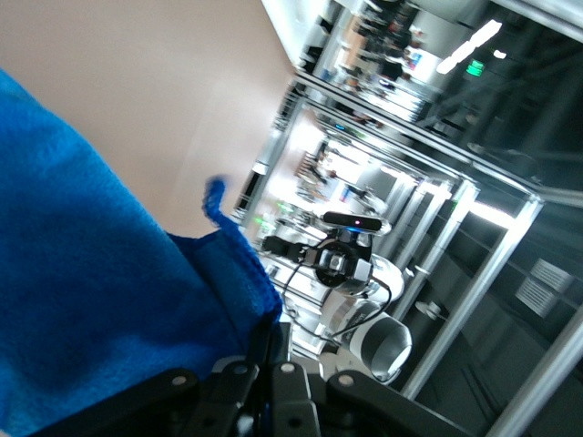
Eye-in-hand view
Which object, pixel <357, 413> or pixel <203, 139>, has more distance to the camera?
Pixel <203, 139>.

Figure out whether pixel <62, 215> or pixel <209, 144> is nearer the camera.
Pixel <62, 215>.

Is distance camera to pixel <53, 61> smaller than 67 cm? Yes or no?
Yes.

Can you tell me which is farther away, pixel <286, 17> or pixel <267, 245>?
Pixel <286, 17>.

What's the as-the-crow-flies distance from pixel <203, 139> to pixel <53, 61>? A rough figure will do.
52 cm.

